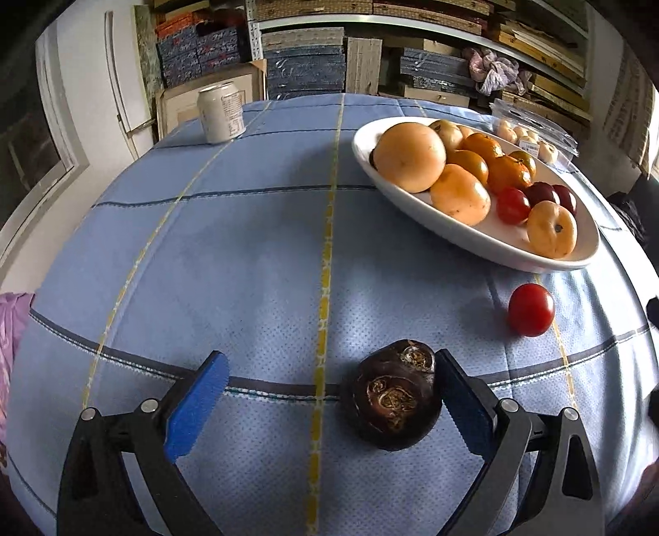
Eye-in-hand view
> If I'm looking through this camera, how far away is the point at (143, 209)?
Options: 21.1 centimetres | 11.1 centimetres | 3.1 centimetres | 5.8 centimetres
21.1 centimetres
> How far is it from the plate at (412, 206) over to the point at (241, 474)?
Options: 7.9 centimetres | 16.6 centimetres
16.6 centimetres
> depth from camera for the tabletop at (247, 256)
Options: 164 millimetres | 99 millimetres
164 millimetres
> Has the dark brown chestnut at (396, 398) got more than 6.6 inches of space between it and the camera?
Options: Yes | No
No
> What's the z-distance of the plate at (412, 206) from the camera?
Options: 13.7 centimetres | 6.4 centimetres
13.7 centimetres
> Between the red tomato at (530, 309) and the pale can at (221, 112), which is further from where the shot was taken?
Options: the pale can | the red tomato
the pale can
